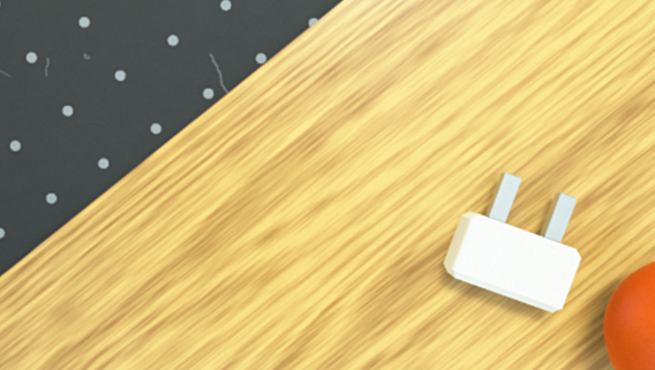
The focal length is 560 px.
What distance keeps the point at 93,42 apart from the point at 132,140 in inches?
1.57

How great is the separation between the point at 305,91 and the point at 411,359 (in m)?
0.111

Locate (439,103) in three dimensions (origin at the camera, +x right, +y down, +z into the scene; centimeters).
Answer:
(4.3, -3.1, 21.6)

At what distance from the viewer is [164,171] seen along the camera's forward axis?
0.685 feet

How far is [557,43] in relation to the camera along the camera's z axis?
21.8 cm

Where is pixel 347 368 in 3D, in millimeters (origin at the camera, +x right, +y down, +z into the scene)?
(7, 71, 220)

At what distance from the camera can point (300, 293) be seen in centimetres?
21.6

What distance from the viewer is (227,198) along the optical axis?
212mm

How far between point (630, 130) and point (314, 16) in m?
0.129

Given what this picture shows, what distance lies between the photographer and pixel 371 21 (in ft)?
0.694

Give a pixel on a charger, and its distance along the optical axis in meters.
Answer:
(516, 250), 0.207 meters

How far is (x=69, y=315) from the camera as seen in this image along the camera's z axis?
0.210 meters

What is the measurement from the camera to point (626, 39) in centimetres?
22.0

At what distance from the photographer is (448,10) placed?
21.4 cm
